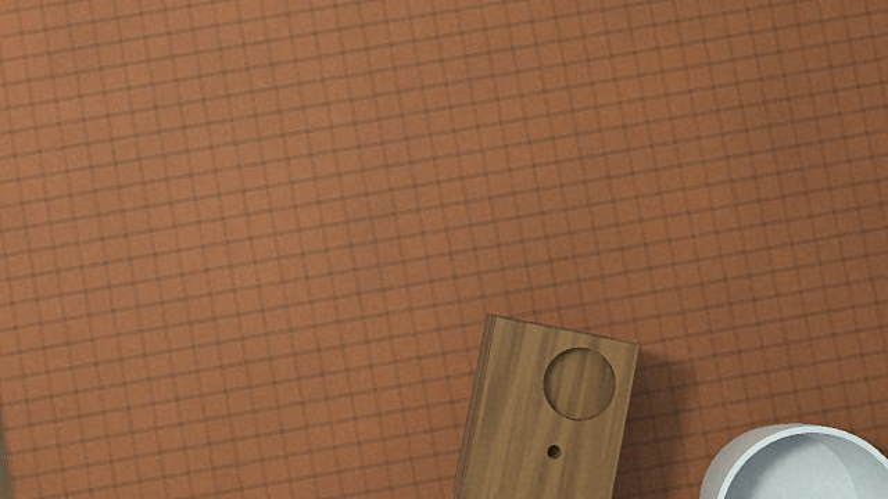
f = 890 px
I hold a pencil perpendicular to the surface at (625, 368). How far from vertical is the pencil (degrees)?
roughly 0 deg
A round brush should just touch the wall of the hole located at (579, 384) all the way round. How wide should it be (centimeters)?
roughly 2.8 centimetres
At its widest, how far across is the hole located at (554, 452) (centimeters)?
roughly 0.5 centimetres
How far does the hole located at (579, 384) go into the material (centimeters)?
roughly 0.6 centimetres
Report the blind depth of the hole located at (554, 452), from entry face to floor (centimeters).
roughly 0.7 centimetres
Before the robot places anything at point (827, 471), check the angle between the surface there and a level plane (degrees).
roughly 0 deg
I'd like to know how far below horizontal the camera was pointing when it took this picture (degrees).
roughly 87 deg
